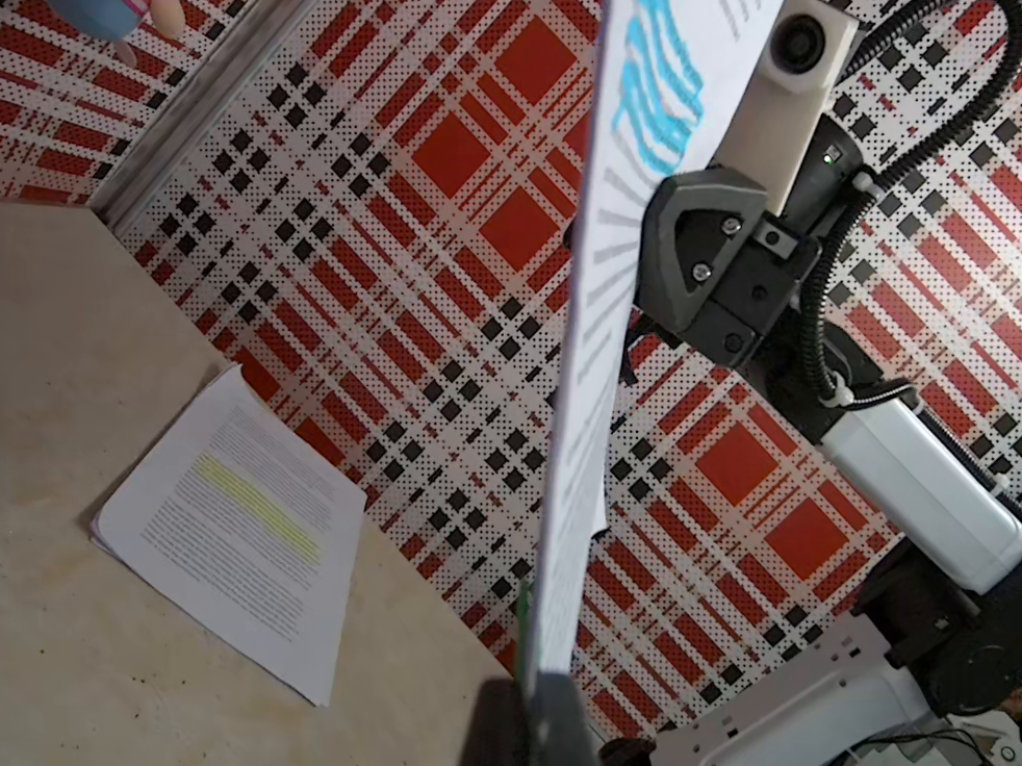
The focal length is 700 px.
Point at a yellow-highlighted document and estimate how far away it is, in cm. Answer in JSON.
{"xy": [229, 516], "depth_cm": 61.2}
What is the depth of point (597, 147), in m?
0.081
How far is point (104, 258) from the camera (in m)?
0.754
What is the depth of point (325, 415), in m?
0.875
